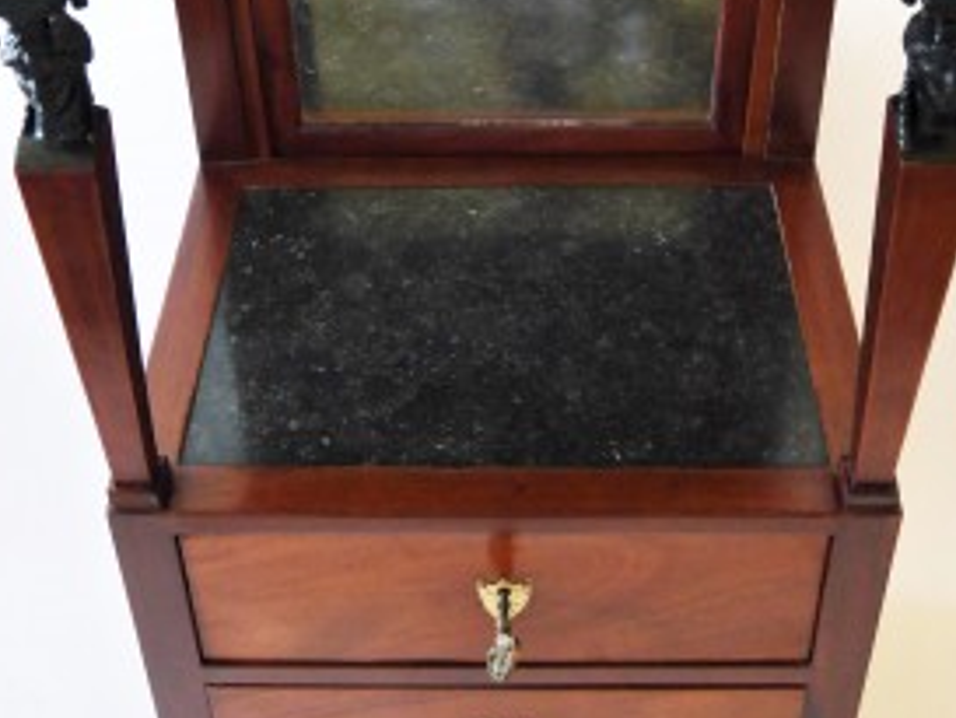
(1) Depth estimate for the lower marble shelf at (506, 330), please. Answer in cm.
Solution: Around 156.0 centimetres.
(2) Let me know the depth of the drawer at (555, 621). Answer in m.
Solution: Around 1.491 metres.
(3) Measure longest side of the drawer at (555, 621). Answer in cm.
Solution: Around 35.1 centimetres.
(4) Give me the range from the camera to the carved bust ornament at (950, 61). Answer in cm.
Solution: Around 125.0 centimetres.
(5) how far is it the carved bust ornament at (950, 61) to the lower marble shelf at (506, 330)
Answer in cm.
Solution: Around 40.3 centimetres.
